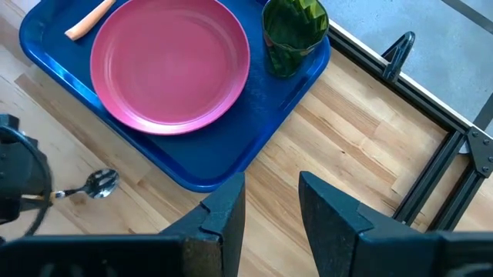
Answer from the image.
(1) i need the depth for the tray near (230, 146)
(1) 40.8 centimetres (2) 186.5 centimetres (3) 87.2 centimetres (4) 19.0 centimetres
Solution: (1)
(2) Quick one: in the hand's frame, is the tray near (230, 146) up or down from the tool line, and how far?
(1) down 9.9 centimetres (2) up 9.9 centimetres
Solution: (1)
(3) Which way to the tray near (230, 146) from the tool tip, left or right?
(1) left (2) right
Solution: (1)
